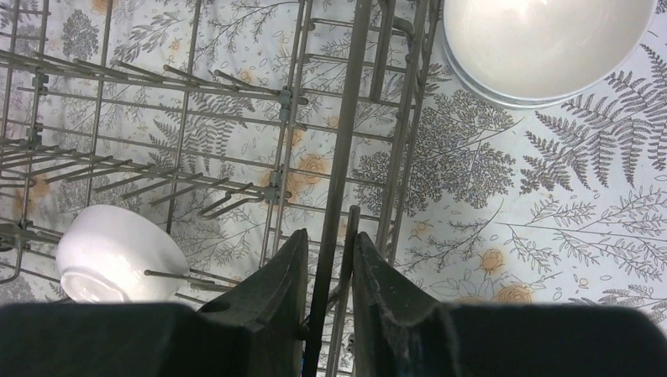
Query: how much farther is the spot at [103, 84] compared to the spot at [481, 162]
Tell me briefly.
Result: 10.8 centimeters.
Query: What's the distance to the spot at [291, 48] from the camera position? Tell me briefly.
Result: Somewhere near 36.4 centimeters.
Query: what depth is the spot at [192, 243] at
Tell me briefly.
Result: 40.4 centimeters or so.
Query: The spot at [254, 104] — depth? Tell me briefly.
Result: About 37.7 centimeters from the camera.
